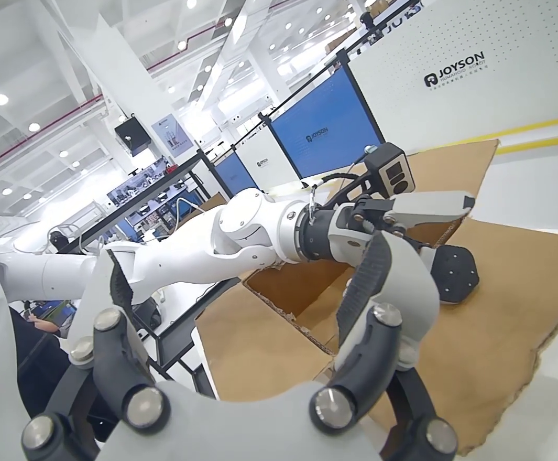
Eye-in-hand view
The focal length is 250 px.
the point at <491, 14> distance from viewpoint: 146.1cm.
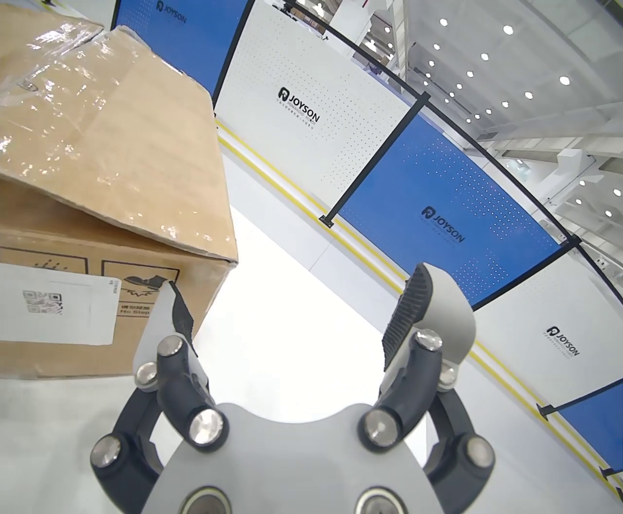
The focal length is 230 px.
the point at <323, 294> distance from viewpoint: 42.2cm.
